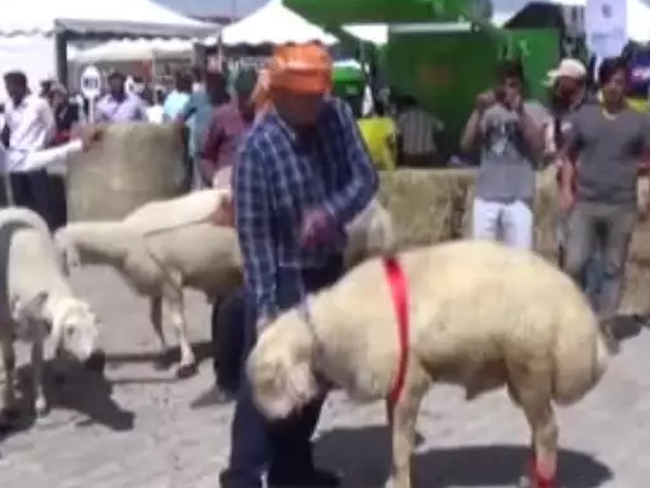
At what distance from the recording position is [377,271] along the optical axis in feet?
19.5

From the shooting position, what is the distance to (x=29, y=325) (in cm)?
781

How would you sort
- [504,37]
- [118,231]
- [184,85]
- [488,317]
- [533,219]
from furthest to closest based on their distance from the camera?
[184,85]
[504,37]
[533,219]
[118,231]
[488,317]

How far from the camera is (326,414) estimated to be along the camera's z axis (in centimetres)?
793

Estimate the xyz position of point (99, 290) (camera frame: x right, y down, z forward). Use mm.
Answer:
(-1876, 383, 12259)

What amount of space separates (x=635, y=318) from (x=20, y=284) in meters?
4.85

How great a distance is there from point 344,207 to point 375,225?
7.97 feet

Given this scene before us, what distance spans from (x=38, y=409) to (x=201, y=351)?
1718 mm

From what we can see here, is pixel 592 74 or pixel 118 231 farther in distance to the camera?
pixel 592 74

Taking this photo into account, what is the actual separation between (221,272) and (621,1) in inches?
396

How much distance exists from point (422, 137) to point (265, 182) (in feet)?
27.8

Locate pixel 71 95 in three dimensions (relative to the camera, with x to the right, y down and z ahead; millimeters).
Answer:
(-4375, -2562, 25294)

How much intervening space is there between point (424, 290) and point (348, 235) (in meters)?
0.72

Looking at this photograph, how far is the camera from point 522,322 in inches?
229

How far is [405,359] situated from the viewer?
19.1ft

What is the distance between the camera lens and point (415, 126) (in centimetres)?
1424

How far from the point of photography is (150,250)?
8.80 metres

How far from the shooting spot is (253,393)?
19.0 ft

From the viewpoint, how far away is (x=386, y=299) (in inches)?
230

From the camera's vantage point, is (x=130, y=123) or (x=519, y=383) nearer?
(x=519, y=383)

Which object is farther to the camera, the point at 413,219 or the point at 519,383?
the point at 413,219

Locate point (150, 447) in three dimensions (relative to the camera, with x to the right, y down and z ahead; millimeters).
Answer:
(-876, 1023, 7419)

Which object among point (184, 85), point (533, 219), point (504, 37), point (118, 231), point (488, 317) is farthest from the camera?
point (184, 85)
